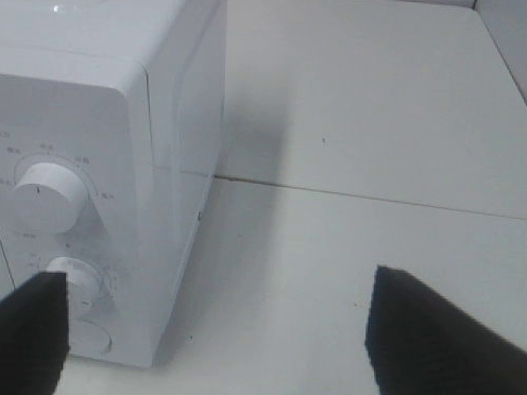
If this photo were flipped horizontally, which side would the round button near (50,195) be on, right or left?
=> right
Which side edge, right or left, could the round button near (50,195) reach with the shorter sideways trip?
=> left
